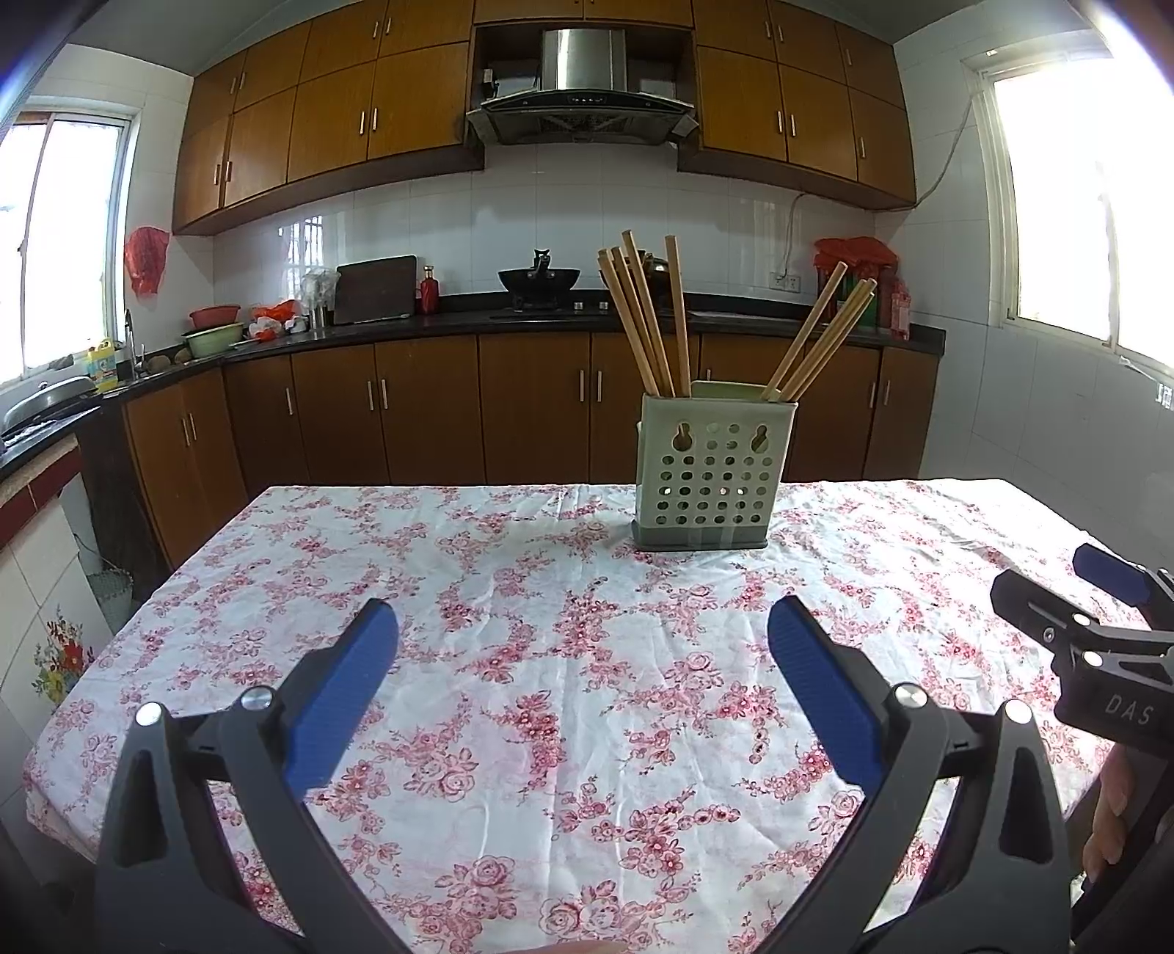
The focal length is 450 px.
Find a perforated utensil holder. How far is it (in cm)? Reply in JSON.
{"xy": [711, 455], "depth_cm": 36.6}
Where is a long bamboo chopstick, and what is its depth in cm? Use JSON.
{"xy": [862, 293], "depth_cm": 27.7}
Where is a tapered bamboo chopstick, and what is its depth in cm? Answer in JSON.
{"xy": [605, 263], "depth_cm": 27.4}
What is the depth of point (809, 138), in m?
1.311
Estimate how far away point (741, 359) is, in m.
1.495
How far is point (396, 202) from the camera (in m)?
1.698
